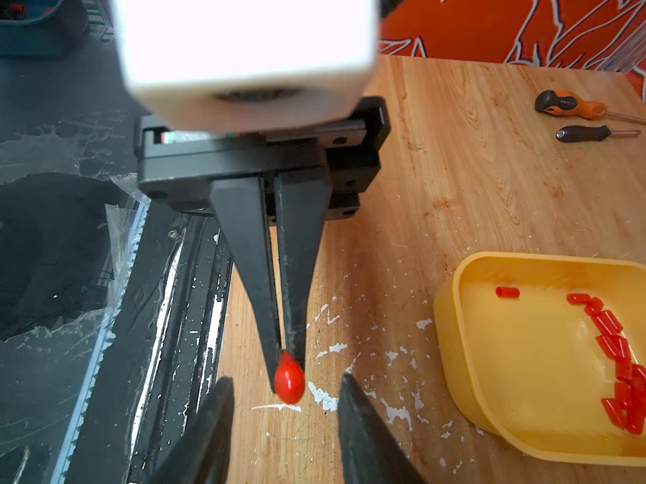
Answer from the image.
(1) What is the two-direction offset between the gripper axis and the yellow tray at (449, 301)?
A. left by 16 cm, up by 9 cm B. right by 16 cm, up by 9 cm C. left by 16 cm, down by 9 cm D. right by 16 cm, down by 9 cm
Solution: D.
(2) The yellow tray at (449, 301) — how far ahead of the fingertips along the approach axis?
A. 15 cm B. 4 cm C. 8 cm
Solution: A.
